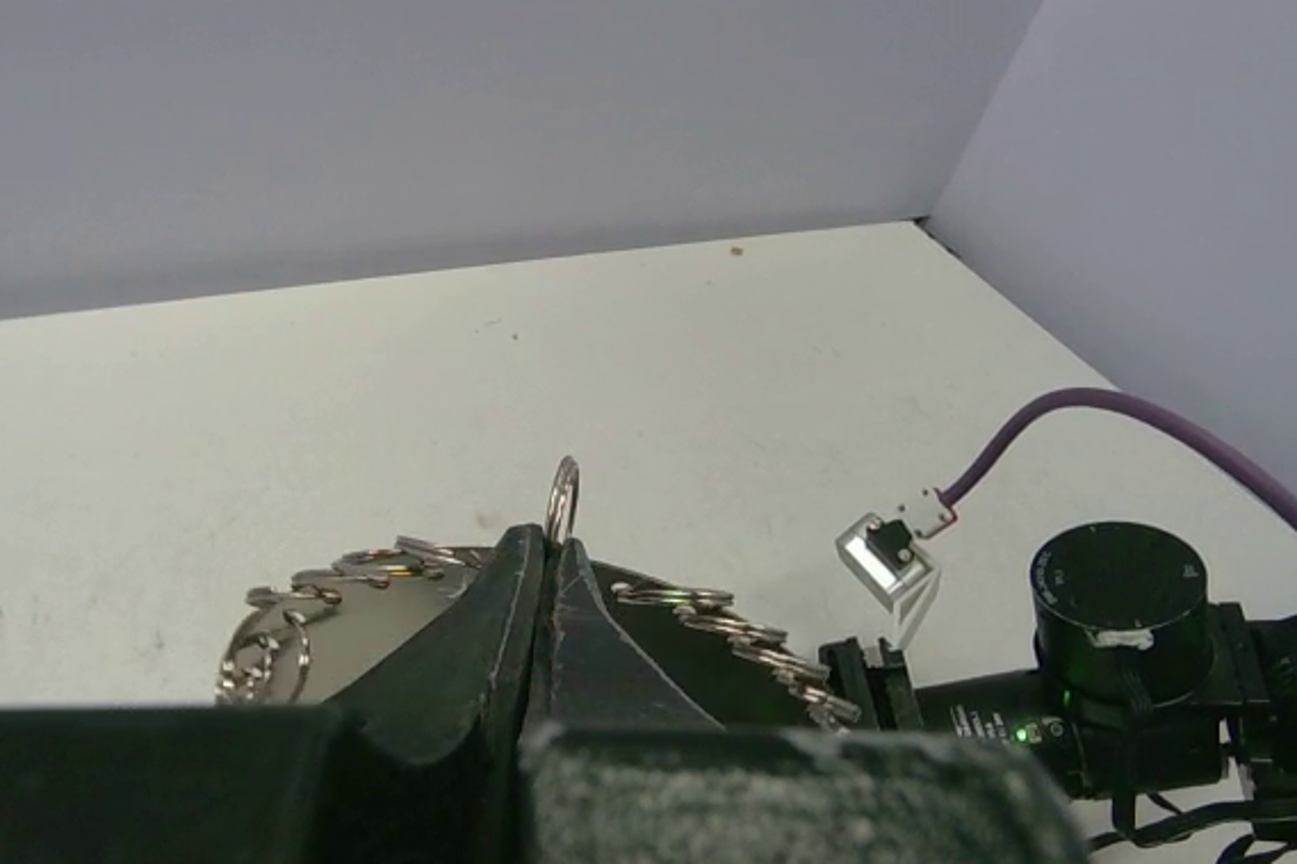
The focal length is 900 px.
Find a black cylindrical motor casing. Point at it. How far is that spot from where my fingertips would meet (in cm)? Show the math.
Where the fingertips would meet: pixel (544, 553), depth ≈ 14.9 cm
Black cylindrical motor casing: pixel (1118, 589), depth ≈ 32.2 cm
Forward = object depth − fingertip depth = 32.2 − 14.9 = 17.3 cm
Right of the fingertips ≈ 20.2 cm
Down from the fingertips ≈ 3.3 cm
Straight-line distance = √(forward² + right² + down²) = √(17.3² + 20.2² + 3.3²) = 26.8 cm
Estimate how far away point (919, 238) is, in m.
0.950
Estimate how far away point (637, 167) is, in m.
0.766
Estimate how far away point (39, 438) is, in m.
0.526
